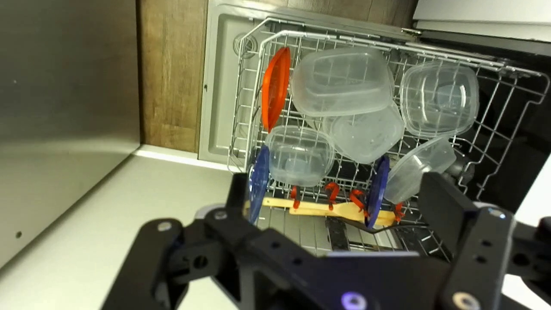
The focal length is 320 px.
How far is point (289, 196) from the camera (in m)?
0.881
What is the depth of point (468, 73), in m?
0.674
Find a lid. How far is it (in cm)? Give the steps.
Location: (383, 165)
Edges: (368, 228), (386, 156)
Size in pixels = sqrt((386 - 368)**2 + (228 - 156)**2) = 74 px
True size ~ 17.4 cm
Depth = focal length * true size / size in pixels = 320 * 17.4 / 74 = 75.2 cm
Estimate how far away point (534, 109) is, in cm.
59.4
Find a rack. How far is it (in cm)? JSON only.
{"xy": [483, 144], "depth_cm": 72.5}
